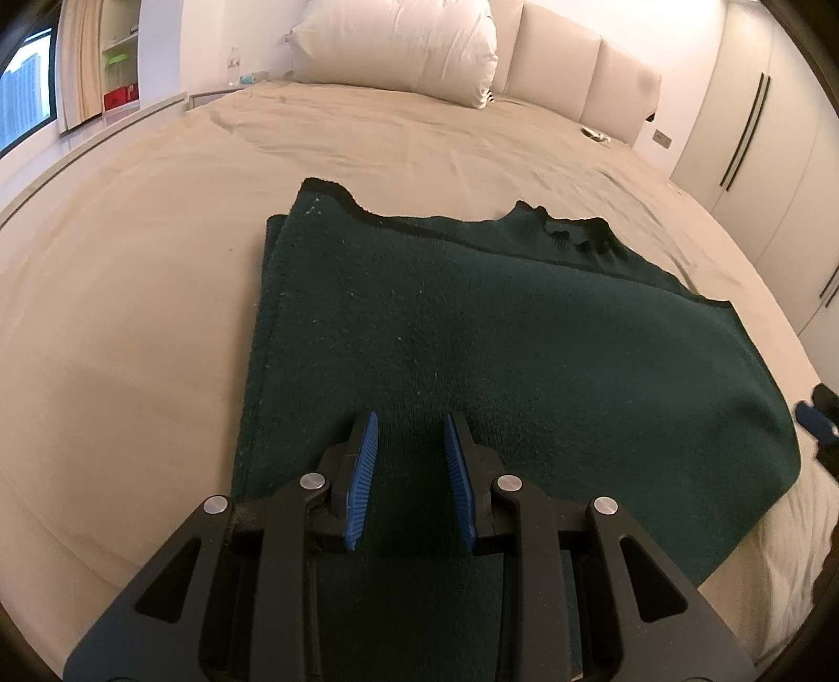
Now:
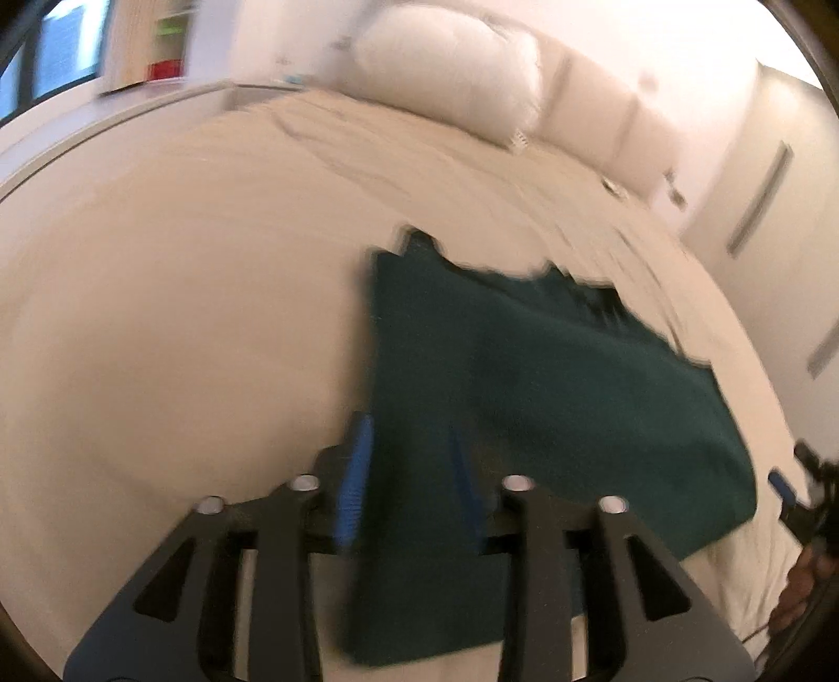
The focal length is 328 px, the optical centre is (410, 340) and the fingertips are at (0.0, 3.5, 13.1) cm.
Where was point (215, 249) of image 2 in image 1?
[124, 257]
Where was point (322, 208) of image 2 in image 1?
[241, 189]
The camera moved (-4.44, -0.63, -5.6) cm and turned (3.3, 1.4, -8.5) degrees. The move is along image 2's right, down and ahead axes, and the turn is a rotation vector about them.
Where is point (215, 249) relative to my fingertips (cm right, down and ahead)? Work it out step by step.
Match in image 1: (124, 257)
Lens distortion: too large to triangulate
Depth ≈ 20.9 cm
Right of the camera ≈ -14.7 cm
Down from the camera ≈ -6.9 cm
From the fingertips = (right, down, depth) - fingertips = (-14.7, -6.9, 20.9) - (0.0, 3.5, 13.1) = (-14.7, -10.4, 7.8) cm
Between the fingers? no
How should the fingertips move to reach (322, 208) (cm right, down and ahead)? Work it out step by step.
Match in image 1: (241, 189)
Lens distortion: too large to triangulate
Depth ≈ 29.2 cm
Right of the camera ≈ -8.5 cm
Down from the camera ≈ -12.9 cm
From the fingertips = (right, down, depth) - fingertips = (-8.5, -12.9, 29.2) - (0.0, 3.5, 13.1) = (-8.5, -16.4, 16.1) cm
Between the fingers? no
